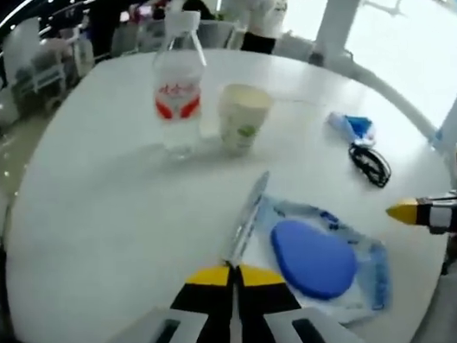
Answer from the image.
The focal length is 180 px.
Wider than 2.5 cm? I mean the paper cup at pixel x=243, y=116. yep
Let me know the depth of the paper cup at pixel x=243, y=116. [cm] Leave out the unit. 19
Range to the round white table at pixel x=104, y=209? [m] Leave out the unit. 0.16
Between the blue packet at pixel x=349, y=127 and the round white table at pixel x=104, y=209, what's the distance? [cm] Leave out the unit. 45
